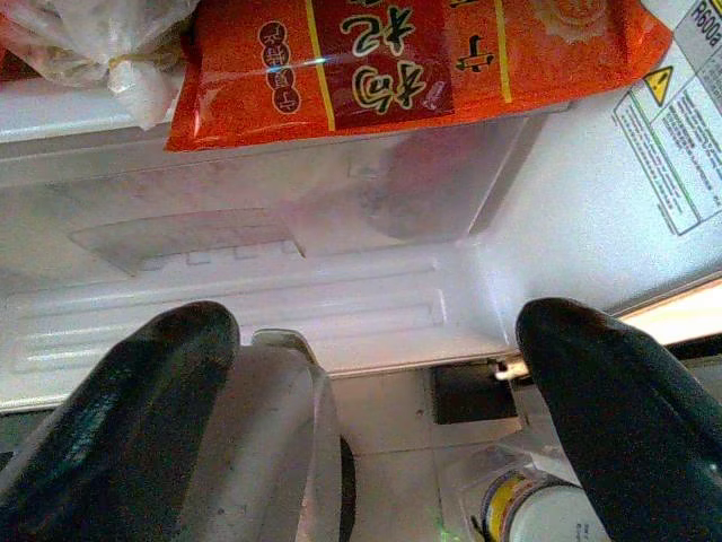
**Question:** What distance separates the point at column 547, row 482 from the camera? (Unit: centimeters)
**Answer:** About 34.4 cm.

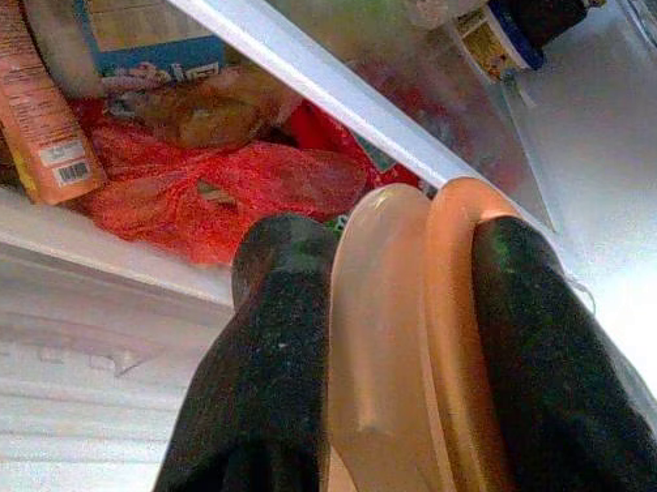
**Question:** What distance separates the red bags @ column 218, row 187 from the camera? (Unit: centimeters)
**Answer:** About 37.0 cm.

